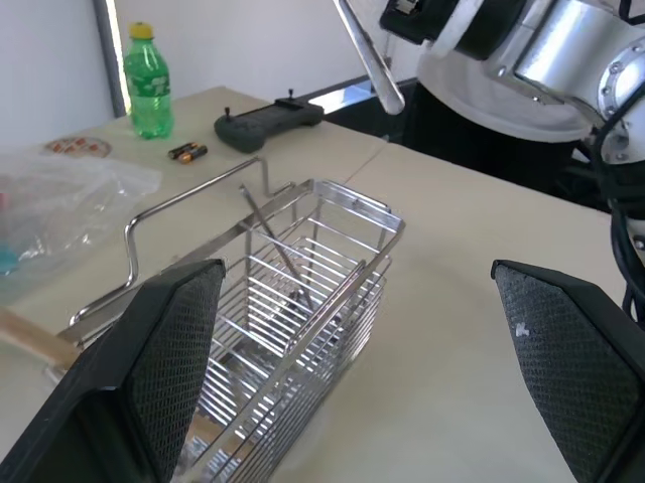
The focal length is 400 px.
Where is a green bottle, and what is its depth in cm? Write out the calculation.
Location: (149, 84)
Endpoints: (140, 22), (155, 137)
Apparent span = sqrt((155 - 140)^2 + (137 - 22)^2) = 116 px
Physical span ≈ 16.0 cm
Distance = focal length * physical span / apparent span = 400 * 16.0 / 116 = 55.2 cm
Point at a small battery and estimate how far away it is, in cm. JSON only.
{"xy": [188, 154], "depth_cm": 58.0}
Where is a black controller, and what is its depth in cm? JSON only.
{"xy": [268, 117], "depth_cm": 67.8}
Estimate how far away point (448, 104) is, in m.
0.826
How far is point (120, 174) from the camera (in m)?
0.408
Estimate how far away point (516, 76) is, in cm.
22.6
